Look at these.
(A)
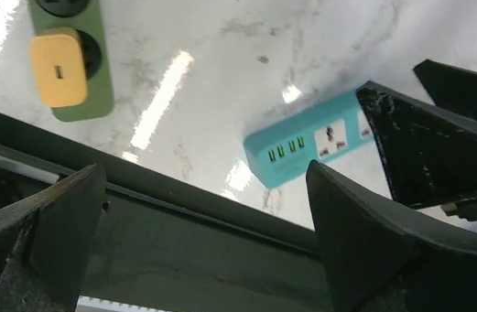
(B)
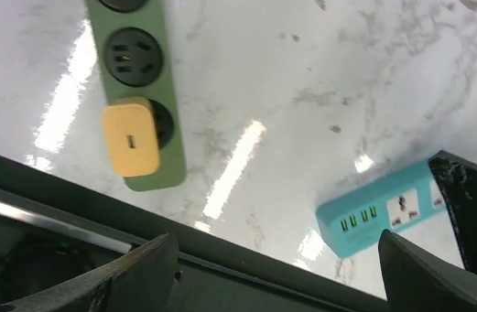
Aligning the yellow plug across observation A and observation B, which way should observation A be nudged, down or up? Down
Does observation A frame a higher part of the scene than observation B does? No
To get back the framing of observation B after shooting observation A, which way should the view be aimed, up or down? Up
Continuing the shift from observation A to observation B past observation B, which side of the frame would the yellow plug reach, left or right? Right
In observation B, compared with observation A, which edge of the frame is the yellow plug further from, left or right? Left
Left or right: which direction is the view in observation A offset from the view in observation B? Right
